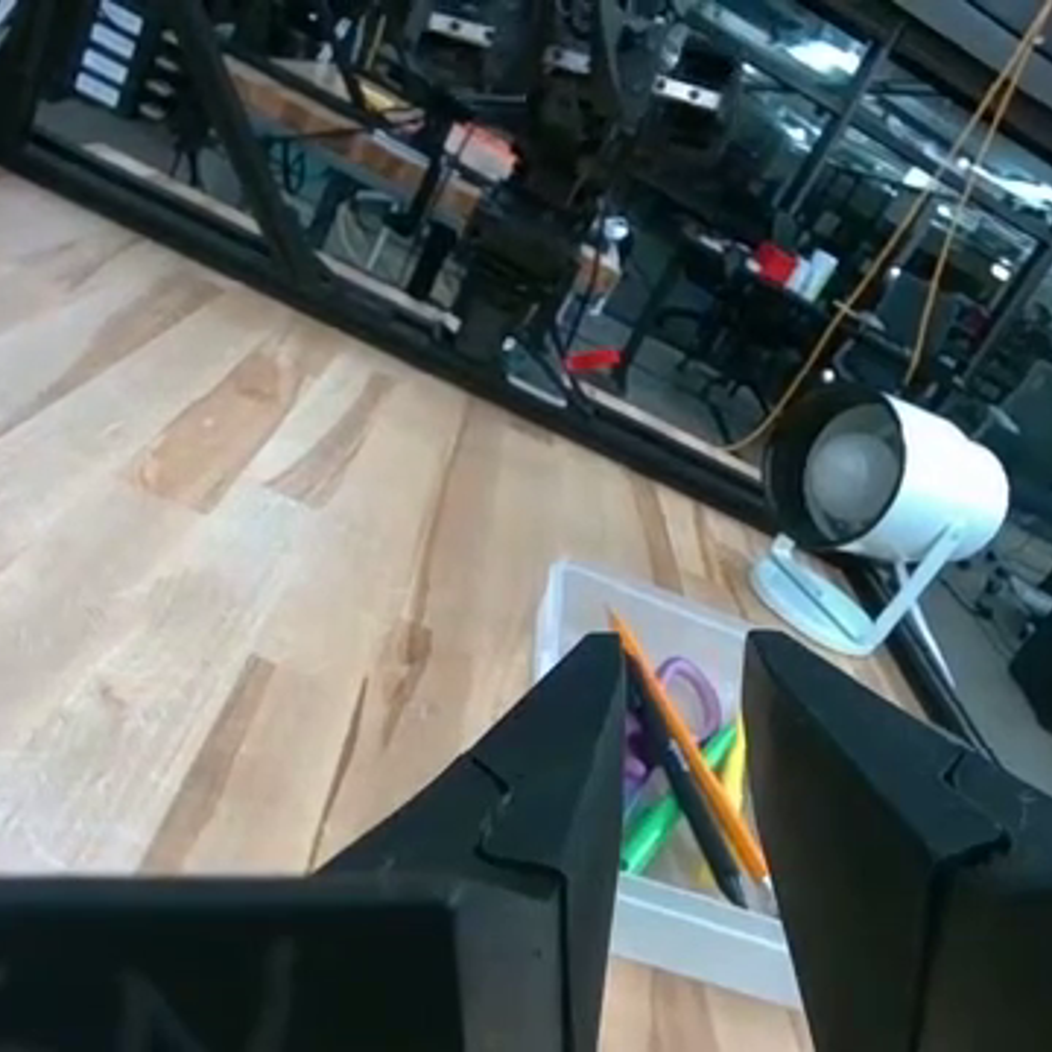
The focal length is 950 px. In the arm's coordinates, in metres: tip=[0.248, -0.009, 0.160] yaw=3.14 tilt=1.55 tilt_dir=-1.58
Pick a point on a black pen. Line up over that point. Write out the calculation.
Black pen: pixel (682, 778)
Spot straight below the gripper: below the picture
Gap right in the picture ≈ 0.096 m
Gap up in the picture ≈ 0.227 m
Picture right, in the arm's axes = (cos(yaw), sin(yaw)) = (cos(3.14), sin(3.14)) = (-1.000, 0.002)
Picture up, in the arm's axes = (-sin(yaw), cos(yaw)) = (-0.002, -1.000)
Move = gap right × picture right + gap up × picture up = 0.096 × (-1.000, 0.002) + 0.227 × (-0.002, -1.000) = (-0.096, -0.227) m
New position = tip + move = (0.248, -0.009) + (-0.096, -0.227) = (0.152, -0.236) m
Length of the move = √((-0.096)² + (-0.227)²) = 0.246 m
Lined up before moving (within 0.02 m)? 0.246 ≥ 0.02, so no
